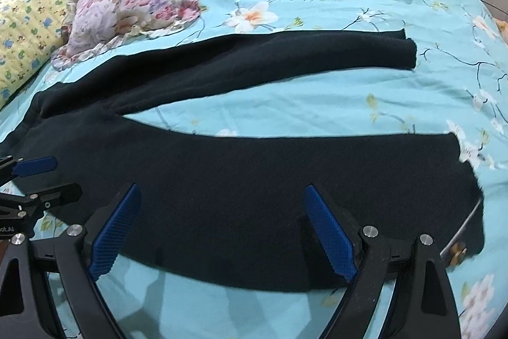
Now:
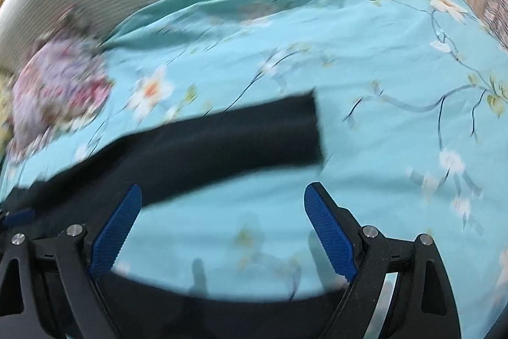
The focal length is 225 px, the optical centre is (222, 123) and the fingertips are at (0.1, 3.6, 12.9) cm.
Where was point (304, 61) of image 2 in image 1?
[391, 19]
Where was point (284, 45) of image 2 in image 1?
[374, 8]
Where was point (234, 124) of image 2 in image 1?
[352, 33]
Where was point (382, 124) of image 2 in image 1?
[444, 63]
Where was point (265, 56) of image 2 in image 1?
[362, 10]
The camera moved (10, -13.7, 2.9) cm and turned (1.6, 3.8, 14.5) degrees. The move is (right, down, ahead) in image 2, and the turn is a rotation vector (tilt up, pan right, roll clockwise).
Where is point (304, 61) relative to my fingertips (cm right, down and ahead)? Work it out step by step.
Match in image 1: (391, 19)
Lens distortion: too large to triangulate
Estimated depth ~ 23.7 cm
Right of the camera ~ 9.2 cm
Down from the camera ~ -7.0 cm
From the fingertips = (right, down, depth) - fingertips = (9.2, -7.0, 23.7) - (0.1, 3.6, 12.9) = (9.1, -10.6, 10.8) cm
Is that point where the fingertips would close? no
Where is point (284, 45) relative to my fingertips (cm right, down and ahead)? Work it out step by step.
Match in image 1: (374, 8)
Lens distortion: too large to triangulate
Estimated depth ~ 26.7 cm
Right of the camera ~ 7.8 cm
Down from the camera ~ -9.9 cm
From the fingertips = (right, down, depth) - fingertips = (7.8, -9.9, 26.7) - (0.1, 3.6, 12.9) = (7.7, -13.5, 13.8) cm
Is that point where the fingertips would close? no
